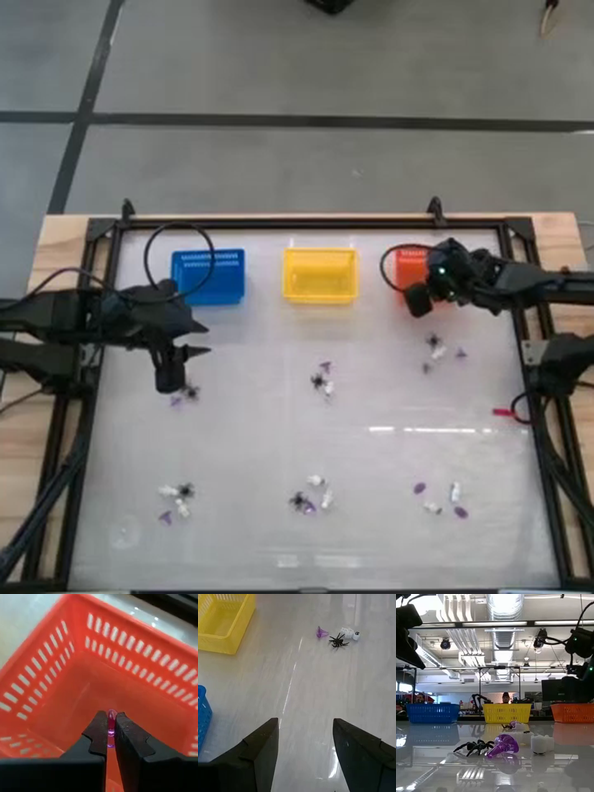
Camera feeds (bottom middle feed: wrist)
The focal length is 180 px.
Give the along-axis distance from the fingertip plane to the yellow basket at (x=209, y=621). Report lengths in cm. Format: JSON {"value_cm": 27.1}
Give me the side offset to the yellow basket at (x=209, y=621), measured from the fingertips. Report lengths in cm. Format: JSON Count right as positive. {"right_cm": -16.7}
